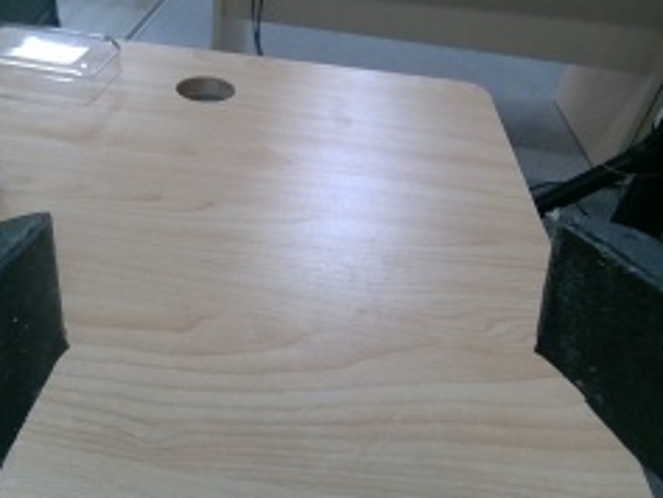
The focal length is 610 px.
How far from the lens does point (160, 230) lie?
0.351 meters

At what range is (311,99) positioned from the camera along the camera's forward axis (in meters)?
0.510

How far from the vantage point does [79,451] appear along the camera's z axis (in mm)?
238

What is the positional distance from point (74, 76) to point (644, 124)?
4.971 ft

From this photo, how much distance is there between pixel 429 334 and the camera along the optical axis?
0.319m

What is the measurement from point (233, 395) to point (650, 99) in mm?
1577

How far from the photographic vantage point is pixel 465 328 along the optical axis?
0.327 meters

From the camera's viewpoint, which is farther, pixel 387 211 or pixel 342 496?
pixel 387 211

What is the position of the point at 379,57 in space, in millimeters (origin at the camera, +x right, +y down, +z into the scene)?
(161, -671, 2129)

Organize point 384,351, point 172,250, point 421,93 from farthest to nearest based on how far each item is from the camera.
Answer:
point 421,93 → point 172,250 → point 384,351

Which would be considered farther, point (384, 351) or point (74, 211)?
point (74, 211)

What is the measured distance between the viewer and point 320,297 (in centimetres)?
32.9

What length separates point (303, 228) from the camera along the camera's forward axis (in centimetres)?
37.2

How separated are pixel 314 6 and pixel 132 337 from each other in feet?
4.316

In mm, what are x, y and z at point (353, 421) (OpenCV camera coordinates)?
(9, 75, 272)

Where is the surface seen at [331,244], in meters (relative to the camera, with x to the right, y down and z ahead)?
(-0.001, -0.003, 0.365)

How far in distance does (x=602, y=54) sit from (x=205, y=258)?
143.2 cm

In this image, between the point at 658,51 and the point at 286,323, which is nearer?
the point at 286,323

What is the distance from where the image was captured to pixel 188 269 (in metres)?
0.329

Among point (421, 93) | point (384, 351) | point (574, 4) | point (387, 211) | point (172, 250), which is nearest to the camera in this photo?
point (384, 351)

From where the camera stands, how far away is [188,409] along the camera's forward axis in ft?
0.860

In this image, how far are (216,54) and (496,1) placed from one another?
1.057m

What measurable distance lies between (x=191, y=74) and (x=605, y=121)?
1526mm
